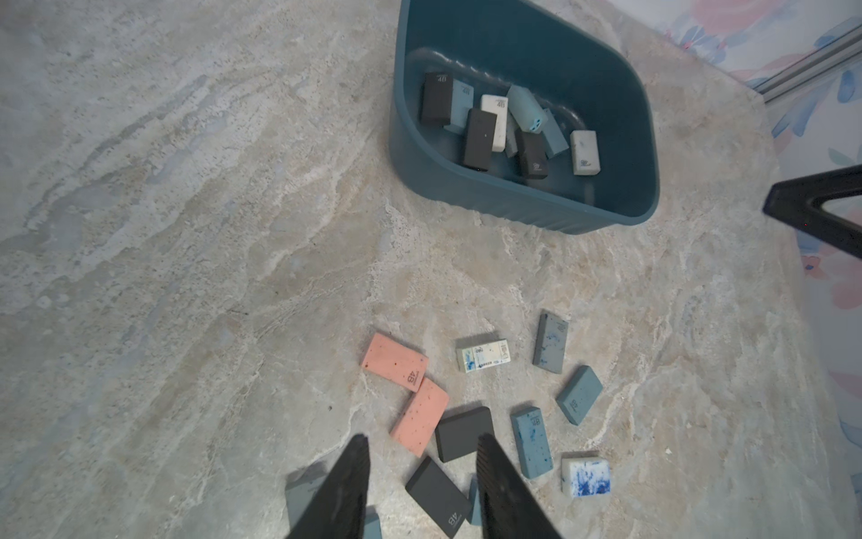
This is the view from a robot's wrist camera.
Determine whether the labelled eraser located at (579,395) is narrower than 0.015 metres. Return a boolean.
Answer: false
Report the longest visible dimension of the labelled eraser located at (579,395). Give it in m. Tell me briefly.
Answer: Roughly 0.046 metres at its longest.
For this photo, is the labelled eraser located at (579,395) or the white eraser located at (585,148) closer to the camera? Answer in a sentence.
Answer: The labelled eraser is closer to the camera.
